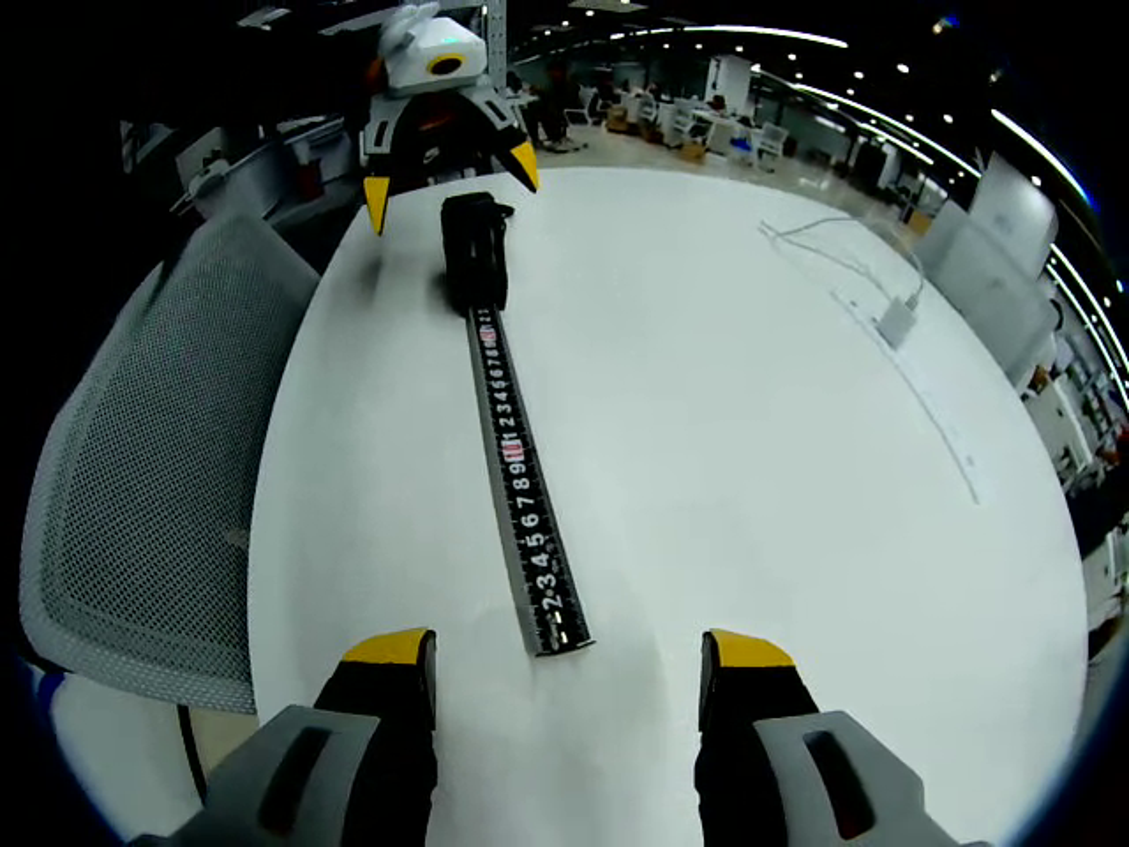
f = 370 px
### Can I get the width of the black numbered blade (centimeters)?
2.6

### Find the distance between the black numbered blade and the camera. Give it in centimeters.
15.2

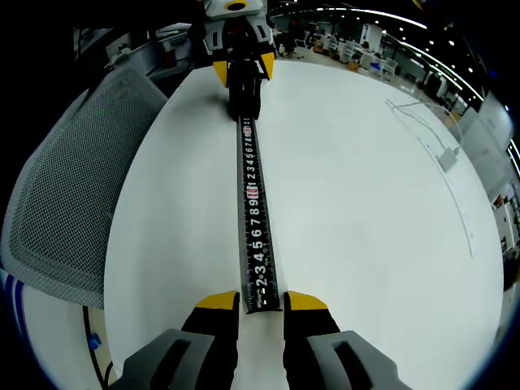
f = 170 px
### Can I get the width of the tape measure (centimeters)?
2.5

### Find the distance between the tape measure and the camera. Give it in centimeters.
12.6

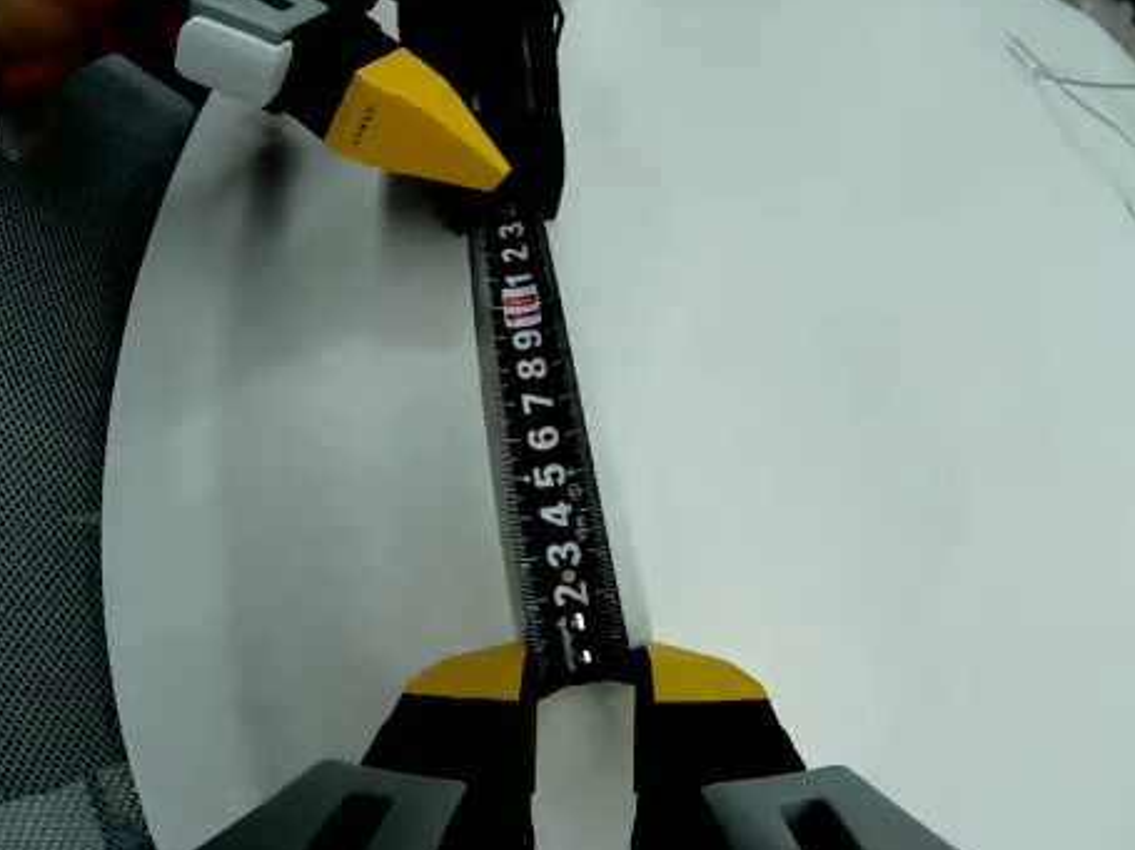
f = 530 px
### Find the distance between the black numbered blade and the camera. Give it in centimeters.
11.5

